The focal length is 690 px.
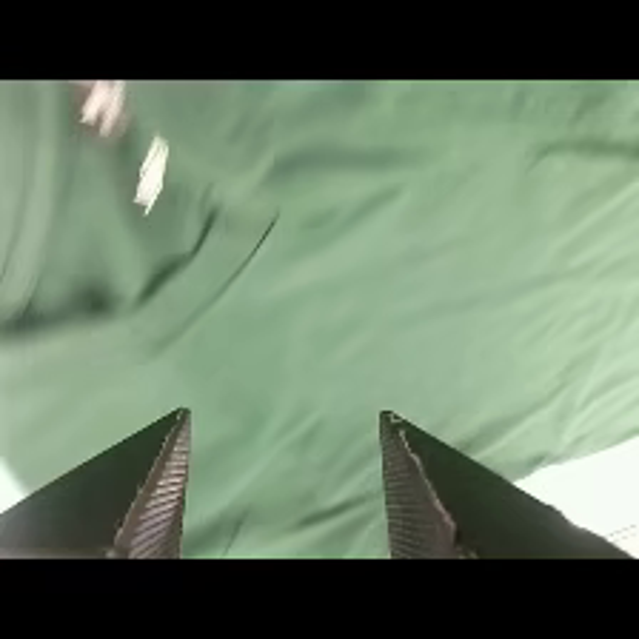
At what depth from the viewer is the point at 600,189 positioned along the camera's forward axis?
312 mm

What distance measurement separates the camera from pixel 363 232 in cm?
26.4

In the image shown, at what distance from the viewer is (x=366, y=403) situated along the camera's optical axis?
33.3 centimetres

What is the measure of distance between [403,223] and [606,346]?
201 millimetres

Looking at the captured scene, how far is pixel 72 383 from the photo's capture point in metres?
0.247

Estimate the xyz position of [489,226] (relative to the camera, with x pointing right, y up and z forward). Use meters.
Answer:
(0.082, 0.045, 0.294)

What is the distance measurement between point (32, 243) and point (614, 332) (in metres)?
0.328

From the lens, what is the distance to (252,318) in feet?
0.873

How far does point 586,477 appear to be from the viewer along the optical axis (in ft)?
1.674

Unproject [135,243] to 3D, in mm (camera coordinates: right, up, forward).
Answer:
(-53, 28, 223)

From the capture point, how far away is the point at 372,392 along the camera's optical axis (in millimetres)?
330

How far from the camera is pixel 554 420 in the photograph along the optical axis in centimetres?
43.3

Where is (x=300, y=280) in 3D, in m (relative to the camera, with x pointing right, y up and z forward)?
(0.001, 0.019, 0.266)

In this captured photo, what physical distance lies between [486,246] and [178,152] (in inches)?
5.96

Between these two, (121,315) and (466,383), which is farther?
(466,383)

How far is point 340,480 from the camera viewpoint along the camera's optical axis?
1.196 ft

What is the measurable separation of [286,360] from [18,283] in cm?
11.5

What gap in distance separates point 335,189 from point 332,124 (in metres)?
0.025

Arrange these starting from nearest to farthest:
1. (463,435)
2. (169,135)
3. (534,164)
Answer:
(169,135) < (534,164) < (463,435)

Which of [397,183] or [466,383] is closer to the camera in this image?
[397,183]

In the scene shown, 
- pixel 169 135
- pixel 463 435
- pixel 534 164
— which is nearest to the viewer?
pixel 169 135

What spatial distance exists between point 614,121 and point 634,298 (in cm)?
13.2
